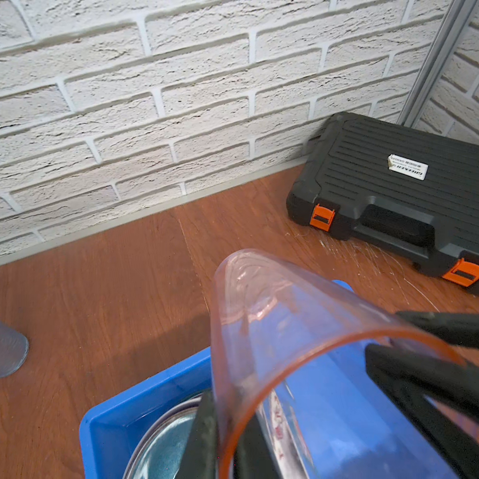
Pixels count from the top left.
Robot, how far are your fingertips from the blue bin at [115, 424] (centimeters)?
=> 32.8 cm.
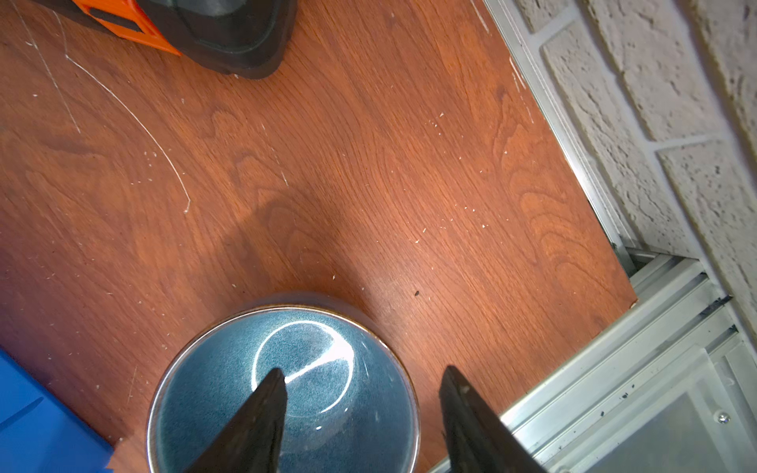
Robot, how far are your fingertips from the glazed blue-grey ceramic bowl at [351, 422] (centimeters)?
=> 12.3 cm.
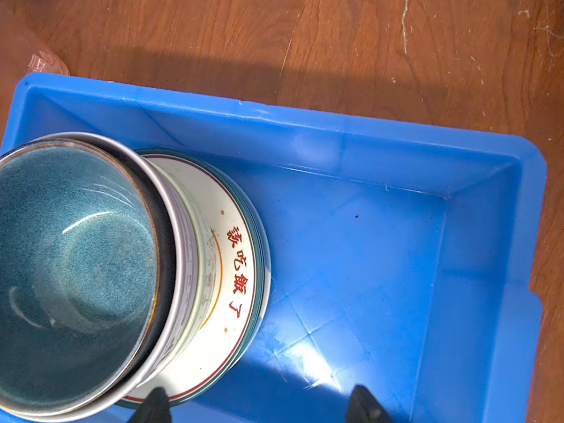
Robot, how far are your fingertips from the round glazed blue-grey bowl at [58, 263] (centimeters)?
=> 20.4 cm.
